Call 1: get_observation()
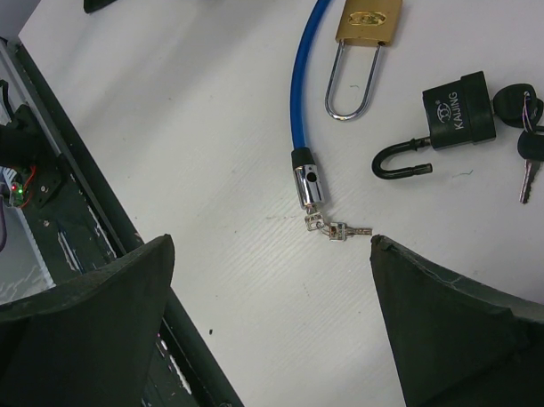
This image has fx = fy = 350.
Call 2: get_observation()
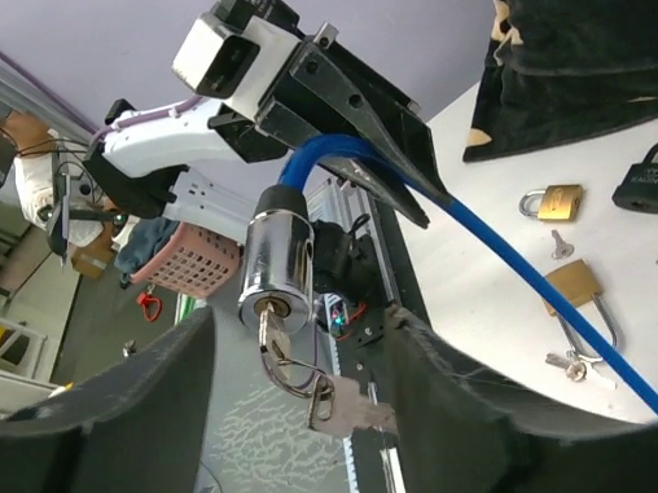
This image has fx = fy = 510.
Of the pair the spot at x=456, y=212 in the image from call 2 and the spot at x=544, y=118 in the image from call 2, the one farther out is the spot at x=544, y=118 in the image from call 2.
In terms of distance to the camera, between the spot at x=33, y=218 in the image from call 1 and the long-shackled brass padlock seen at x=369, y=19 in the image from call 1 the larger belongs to the spot at x=33, y=218 in the image from call 1.
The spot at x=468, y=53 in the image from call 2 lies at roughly eighty-eight centimetres from the camera.
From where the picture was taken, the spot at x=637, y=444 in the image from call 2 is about four centimetres away.
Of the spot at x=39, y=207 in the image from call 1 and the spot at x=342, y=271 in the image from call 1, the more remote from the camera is the spot at x=39, y=207 in the image from call 1.
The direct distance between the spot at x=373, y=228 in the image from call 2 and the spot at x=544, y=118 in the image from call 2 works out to thirty centimetres.
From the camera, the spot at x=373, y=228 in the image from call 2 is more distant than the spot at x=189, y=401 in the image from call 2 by seventy-four centimetres.
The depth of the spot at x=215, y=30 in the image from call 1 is forty-four centimetres.
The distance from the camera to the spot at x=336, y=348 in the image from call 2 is seventy-eight centimetres.
